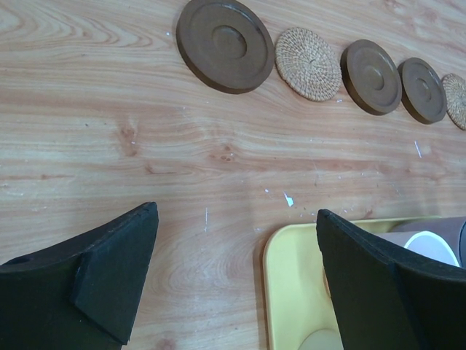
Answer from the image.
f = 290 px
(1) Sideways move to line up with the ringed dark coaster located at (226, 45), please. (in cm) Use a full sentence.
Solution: To be in line with the ringed dark coaster located at (226, 45), the fingertips should slide 1.6 cm left.
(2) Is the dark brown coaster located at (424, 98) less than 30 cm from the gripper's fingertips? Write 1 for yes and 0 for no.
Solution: 0
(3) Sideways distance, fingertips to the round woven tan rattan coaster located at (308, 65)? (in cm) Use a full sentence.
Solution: To line the gripper up with the round woven tan rattan coaster located at (308, 65), it needs to move 8.2 cm right.
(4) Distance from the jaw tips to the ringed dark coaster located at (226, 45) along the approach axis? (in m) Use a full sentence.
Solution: The gripper's remaining advance to be level with the ringed dark coaster located at (226, 45) is 0.216 m.
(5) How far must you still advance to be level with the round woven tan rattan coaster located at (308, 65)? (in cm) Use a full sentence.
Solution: To be level with the round woven tan rattan coaster located at (308, 65), the gripper must still advance 24.7 cm.
